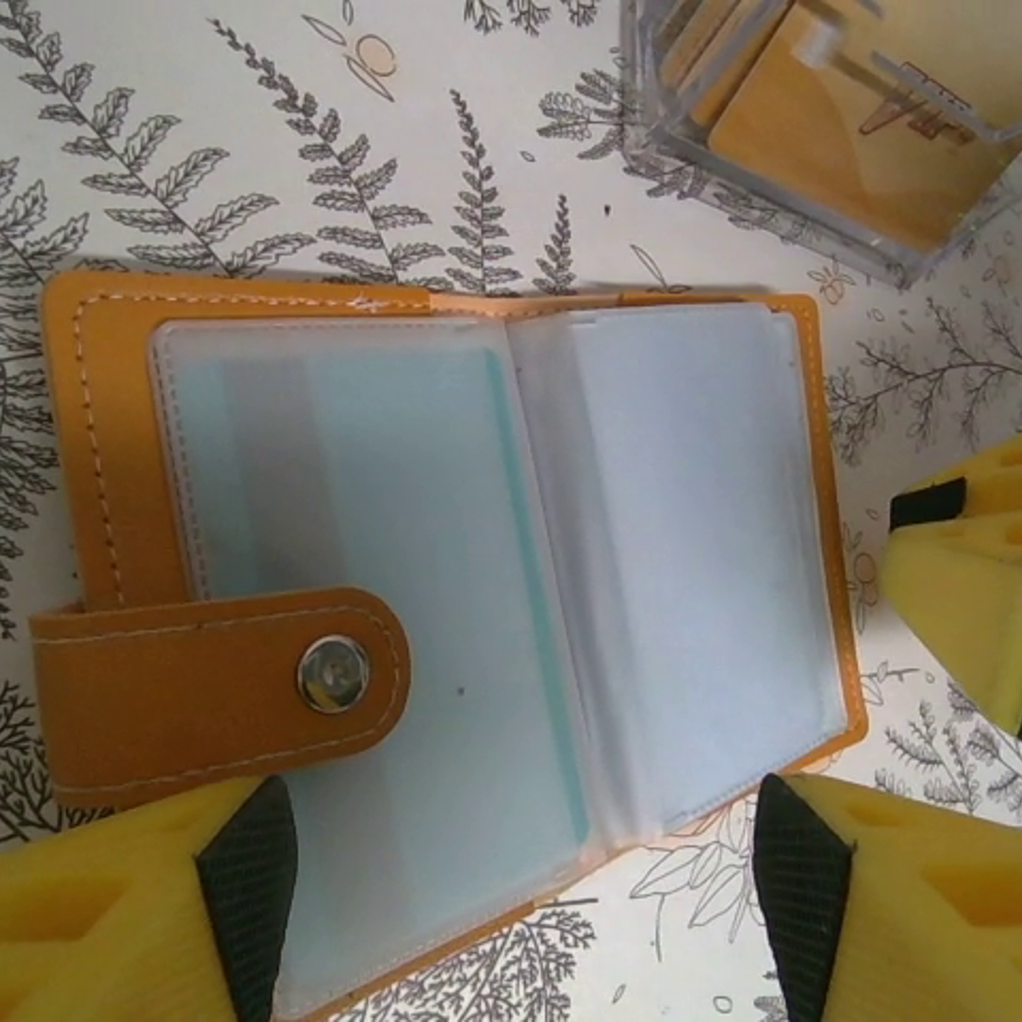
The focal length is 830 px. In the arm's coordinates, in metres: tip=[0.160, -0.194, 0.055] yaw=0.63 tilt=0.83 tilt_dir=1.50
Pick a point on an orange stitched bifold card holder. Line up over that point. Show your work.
Orange stitched bifold card holder: pixel (463, 599)
Going straight down, the gripper lands at: (391, 777)
Gap right in the image: about 0.013 m
Gap up in the image: about 0.026 m
Image right, in the arm's axes = (cos(yaw), sin(yaw)) = (cos(0.63), sin(0.63)) = (0.808, 0.589)
Image up, in the arm's axes = (-sin(yaw), cos(yaw)) = (-0.589, 0.808)
Move = gap right * image right + gap up * image up = 0.013 * (0.808, 0.589) + 0.026 * (-0.589, 0.808) = (-0.005, 0.029) m
New position = tip + move = (0.160, -0.194) + (-0.005, 0.029) = (0.155, -0.165) m
Length of the move = sqrt((-0.005)^2 + 0.029^2) = 0.029 m
Lined up before moving (within 0.02 m)? 0.029 >= 0.02, so no
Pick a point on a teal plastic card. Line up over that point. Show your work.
Teal plastic card: pixel (356, 514)
Going straight down, the gripper lands at: (391, 777)
Gap right in the image: about -0.005 m
Gap up in the image: about 0.039 m
Image right, in the arm's axes = (cos(yaw), sin(yaw)) = (cos(0.63), sin(0.63)) = (0.808, 0.589)
Image up, in the arm's axes = (-sin(yaw), cos(yaw)) = (-0.589, 0.808)
Move = gap right * image right + gap up * image up = -0.005 * (0.808, 0.589) + 0.039 * (-0.589, 0.808) = (-0.027, 0.029) m
New position = tip + move = (0.160, -0.194) + (-0.027, 0.029) = (0.133, -0.165) m
Length of the move = sqrt((-0.027)^2 + 0.029^2) = 0.040 m
Lined up before moving (within 0.02 m)? 0.040 >= 0.02, so no
